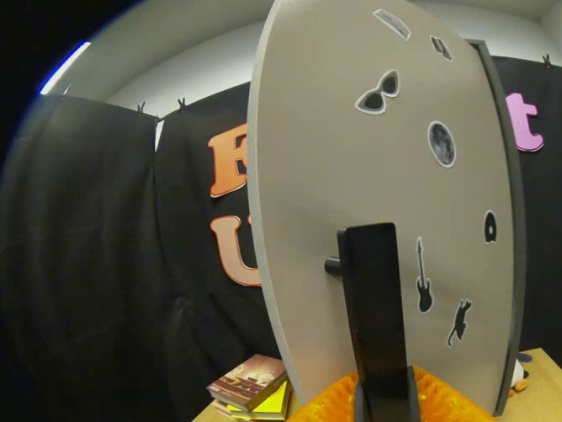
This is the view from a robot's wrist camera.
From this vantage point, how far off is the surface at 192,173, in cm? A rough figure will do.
104 centimetres

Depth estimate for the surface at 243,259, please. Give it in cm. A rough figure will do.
90 centimetres

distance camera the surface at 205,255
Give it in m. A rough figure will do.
1.00 metres

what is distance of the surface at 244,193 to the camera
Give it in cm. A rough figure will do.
90 centimetres

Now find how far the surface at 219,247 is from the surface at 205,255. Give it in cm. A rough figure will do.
8 centimetres

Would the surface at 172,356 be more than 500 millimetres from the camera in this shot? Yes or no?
Yes

